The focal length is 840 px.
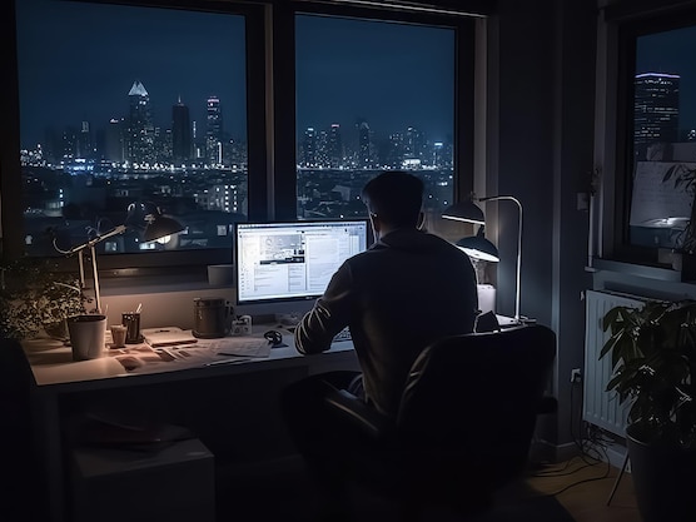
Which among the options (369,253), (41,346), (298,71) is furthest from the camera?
(298,71)

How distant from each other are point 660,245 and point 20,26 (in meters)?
2.85

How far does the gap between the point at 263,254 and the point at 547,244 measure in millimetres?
1459

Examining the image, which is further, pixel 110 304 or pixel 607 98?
pixel 607 98

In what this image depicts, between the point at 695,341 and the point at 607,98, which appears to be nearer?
the point at 695,341

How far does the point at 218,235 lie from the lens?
3.66 m

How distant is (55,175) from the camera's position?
11.0 ft

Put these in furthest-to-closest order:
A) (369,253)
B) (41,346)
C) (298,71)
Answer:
1. (298,71)
2. (41,346)
3. (369,253)

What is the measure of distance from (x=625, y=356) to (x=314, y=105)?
5.58 ft

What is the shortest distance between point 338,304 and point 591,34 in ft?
7.08

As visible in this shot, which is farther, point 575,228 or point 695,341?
point 575,228

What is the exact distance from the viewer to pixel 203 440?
357 cm

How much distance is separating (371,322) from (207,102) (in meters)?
1.57

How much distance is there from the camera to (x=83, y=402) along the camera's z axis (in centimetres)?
326

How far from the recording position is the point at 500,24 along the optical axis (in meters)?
3.83

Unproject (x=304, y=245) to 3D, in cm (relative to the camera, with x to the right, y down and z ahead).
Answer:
(-17, -6, 336)

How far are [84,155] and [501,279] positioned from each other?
1.94 metres

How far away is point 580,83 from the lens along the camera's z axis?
154 inches

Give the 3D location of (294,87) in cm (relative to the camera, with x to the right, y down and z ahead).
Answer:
(-23, -75, 365)

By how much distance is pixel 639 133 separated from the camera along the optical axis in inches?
154

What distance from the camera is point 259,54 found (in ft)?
11.9

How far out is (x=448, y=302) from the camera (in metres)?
2.50

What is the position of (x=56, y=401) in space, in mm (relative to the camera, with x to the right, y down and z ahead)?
(-893, 430, 2609)
